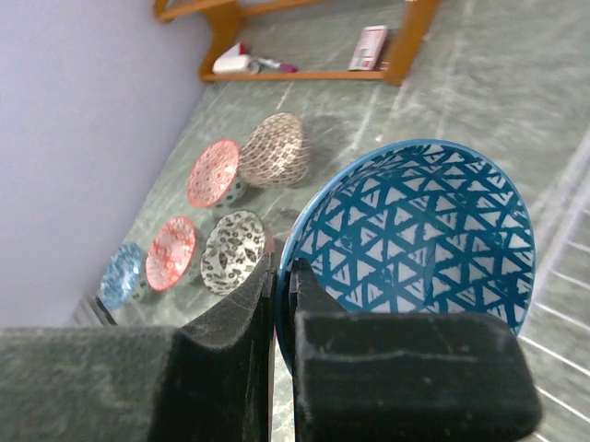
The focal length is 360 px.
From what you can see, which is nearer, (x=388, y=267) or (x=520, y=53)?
(x=388, y=267)

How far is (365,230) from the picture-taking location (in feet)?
0.577

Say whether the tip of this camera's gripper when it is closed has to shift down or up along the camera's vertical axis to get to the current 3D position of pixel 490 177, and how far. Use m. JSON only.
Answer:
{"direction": "up", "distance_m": 0.035}

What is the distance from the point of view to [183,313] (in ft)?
1.878

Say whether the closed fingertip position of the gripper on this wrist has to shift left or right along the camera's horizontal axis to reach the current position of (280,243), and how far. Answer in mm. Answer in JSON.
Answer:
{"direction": "left", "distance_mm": 26}

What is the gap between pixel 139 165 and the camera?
79.2 cm

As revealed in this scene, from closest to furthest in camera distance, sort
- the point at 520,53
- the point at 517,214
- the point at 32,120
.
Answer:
1. the point at 517,214
2. the point at 520,53
3. the point at 32,120

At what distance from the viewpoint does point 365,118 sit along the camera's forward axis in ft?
1.623

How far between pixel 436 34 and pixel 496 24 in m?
0.073

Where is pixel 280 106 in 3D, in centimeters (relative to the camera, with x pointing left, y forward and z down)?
(3.6, 62.0, -19.2)

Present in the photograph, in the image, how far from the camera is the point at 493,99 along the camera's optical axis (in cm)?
39.3

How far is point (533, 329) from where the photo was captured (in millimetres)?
298

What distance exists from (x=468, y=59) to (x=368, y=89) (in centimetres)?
13.3

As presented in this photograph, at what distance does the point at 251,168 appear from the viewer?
0.525m

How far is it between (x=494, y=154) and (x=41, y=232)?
0.788 meters

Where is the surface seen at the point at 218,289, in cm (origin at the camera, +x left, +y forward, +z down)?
(10.9, 47.2, 9.3)

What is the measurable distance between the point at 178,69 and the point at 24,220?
43.2 cm

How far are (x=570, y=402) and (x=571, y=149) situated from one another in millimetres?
216

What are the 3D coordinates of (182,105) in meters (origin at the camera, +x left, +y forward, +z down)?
(0.270, 0.819, -0.256)

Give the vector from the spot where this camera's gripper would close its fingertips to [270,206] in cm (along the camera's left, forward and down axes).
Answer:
(4.4, 39.3, -3.4)

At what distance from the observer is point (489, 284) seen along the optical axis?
17.1 cm

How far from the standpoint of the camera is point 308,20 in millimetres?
660

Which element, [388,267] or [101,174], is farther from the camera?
[101,174]

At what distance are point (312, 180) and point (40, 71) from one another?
0.534m

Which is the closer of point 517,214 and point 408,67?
point 517,214

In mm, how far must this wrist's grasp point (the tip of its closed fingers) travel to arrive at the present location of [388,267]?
58

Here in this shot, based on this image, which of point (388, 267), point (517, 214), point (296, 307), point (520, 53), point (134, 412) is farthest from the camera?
point (520, 53)
